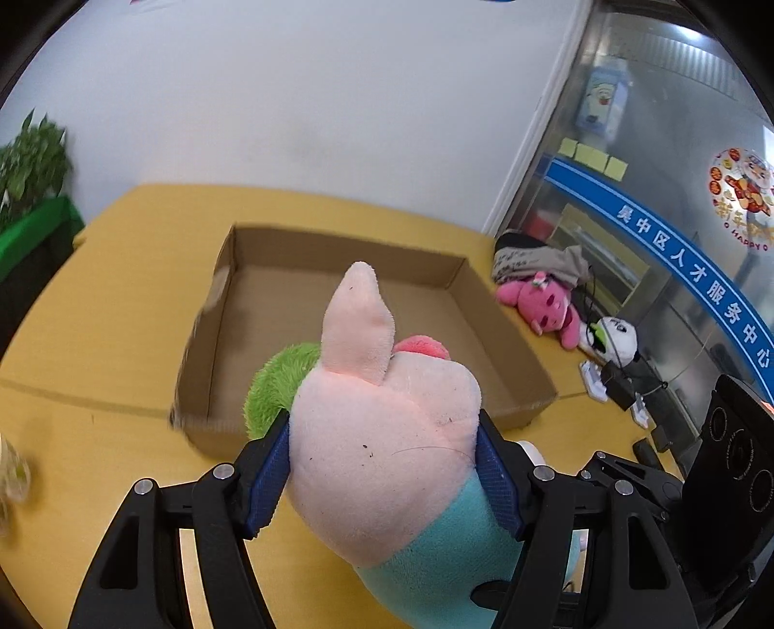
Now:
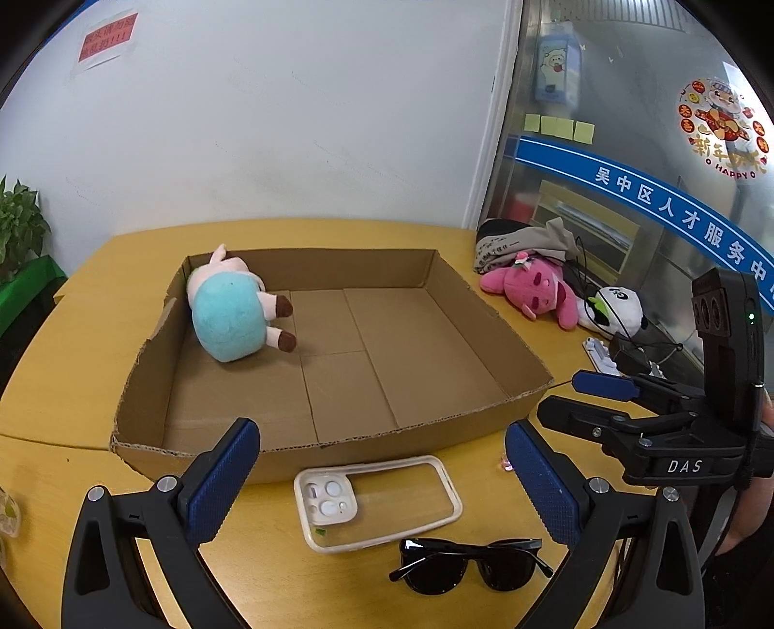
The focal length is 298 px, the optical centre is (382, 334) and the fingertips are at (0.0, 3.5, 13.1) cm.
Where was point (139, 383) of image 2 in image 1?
[193, 355]
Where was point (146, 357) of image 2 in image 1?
[200, 329]
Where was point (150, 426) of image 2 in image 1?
[200, 397]
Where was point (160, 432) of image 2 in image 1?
[206, 402]
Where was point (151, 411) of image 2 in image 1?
[201, 382]
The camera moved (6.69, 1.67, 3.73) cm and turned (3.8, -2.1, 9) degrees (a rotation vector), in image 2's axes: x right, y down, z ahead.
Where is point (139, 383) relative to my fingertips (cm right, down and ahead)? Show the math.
Match in image 1: (193, 355)
Lens distortion: too large to triangulate
Depth ≈ 20.9 cm
Right of the camera ≈ -23.1 cm
Down from the camera ≈ 4.7 cm
From the fingertips = (right, down, depth) − fingertips = (-23.1, 4.7, 20.9) − (0.0, 3.5, 13.1) = (-23.1, 1.2, 7.8) cm
Would closing now pinch that exact spot? no
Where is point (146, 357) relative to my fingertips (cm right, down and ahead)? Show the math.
Match in image 1: (200, 329)
Lens distortion: too large to triangulate
Depth ≈ 23.1 cm
Right of the camera ≈ -24.0 cm
Down from the camera ≈ 2.4 cm
From the fingertips = (right, down, depth) − fingertips = (-24.0, 2.4, 23.1) − (0.0, 3.5, 13.1) = (-24.0, -1.1, 10.0) cm
Would closing now pinch that exact spot? no
